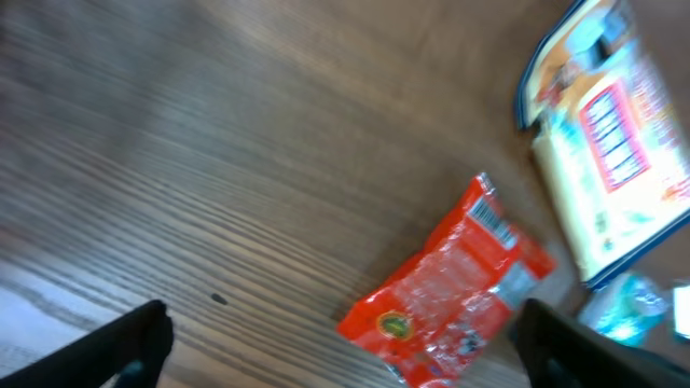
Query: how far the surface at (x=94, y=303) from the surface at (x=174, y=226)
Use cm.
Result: 8.1 cm.
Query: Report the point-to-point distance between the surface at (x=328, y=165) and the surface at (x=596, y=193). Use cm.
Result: 22.2 cm.
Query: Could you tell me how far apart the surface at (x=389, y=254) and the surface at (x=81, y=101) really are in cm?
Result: 25.5 cm.
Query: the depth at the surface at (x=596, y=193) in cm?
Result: 28.6 cm.
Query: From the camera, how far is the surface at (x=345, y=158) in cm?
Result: 27.8 cm.
